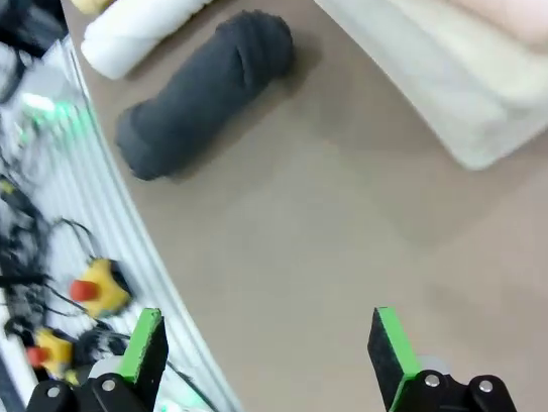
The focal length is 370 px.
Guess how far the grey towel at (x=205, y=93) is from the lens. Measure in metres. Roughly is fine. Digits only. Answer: 0.33
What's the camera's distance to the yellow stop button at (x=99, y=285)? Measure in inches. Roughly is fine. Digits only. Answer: 22
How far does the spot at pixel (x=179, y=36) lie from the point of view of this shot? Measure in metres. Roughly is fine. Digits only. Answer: 0.44
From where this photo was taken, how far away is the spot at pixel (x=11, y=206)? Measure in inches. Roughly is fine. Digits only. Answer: 28
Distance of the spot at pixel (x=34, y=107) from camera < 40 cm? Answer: No
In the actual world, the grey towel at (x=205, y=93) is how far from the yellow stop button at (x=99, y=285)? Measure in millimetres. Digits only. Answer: 396
